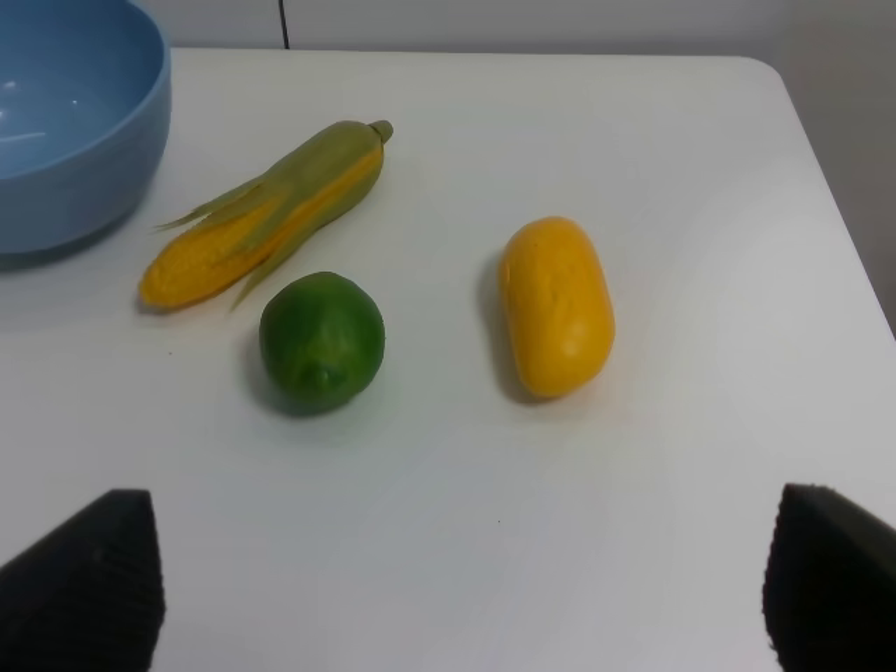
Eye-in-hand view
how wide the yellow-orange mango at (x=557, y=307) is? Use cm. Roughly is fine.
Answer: ~6 cm
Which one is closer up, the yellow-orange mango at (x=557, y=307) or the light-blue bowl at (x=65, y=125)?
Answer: The yellow-orange mango
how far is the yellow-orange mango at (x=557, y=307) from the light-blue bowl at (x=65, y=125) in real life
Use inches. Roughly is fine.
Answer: ~14 in
